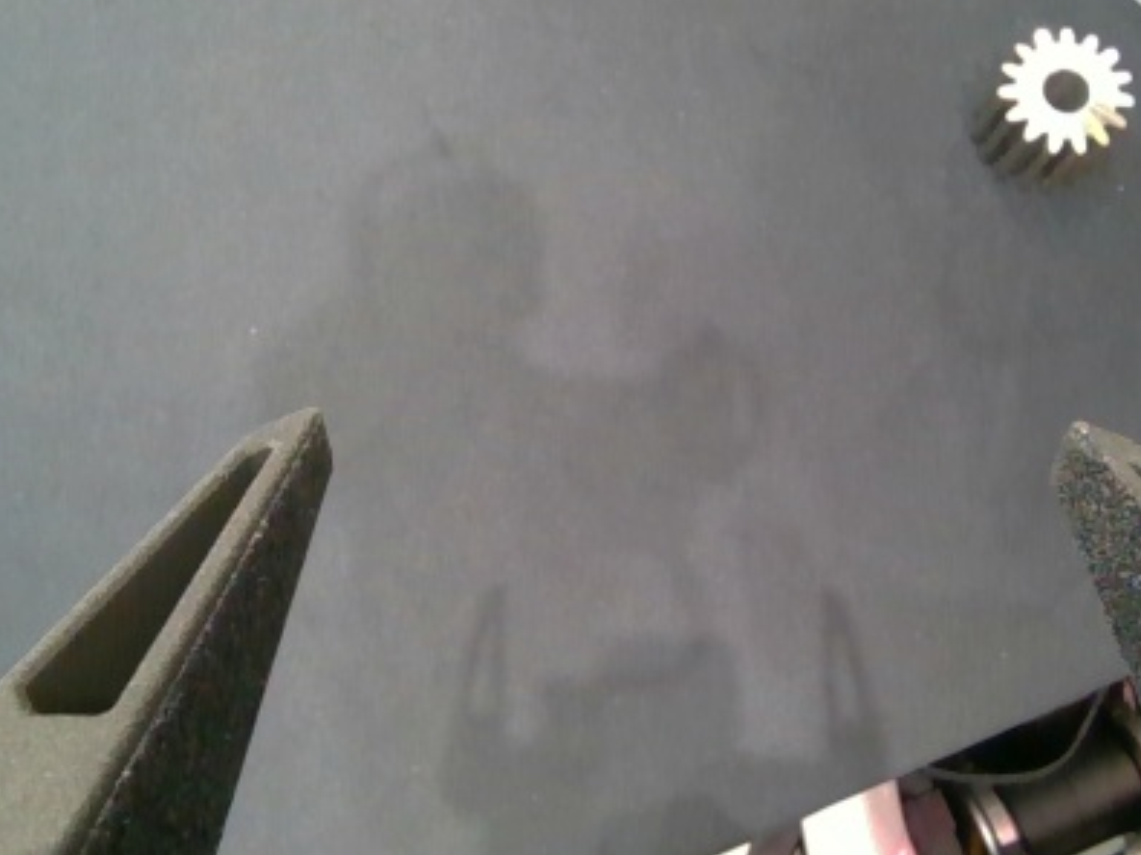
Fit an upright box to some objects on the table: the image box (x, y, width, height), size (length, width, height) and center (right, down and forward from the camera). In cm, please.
- metal pinion gear: [973, 29, 159, 150]; [4.4, 3.8, 2.7]; [15.7, -10.3, 30.6] cm

